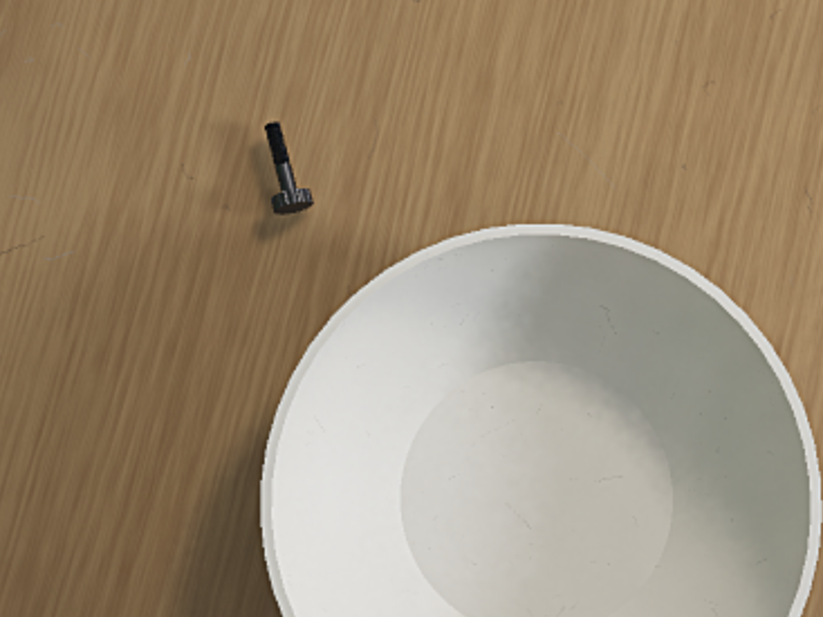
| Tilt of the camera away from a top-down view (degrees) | 9 |
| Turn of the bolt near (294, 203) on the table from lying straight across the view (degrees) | 75 |
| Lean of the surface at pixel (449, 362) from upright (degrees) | 60 |
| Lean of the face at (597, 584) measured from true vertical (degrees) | 90 |
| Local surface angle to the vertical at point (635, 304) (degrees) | 44 |
